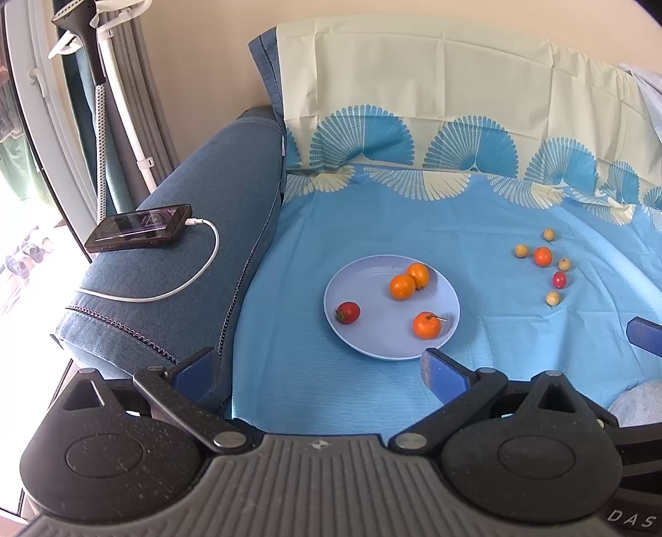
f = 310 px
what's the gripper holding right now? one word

Nothing

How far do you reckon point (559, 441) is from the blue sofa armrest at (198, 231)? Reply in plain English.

Just about 0.385 m.

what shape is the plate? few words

round and shallow

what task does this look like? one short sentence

It looks like small fruits or tomatoes are being sorted between the plate and the blue cloth.

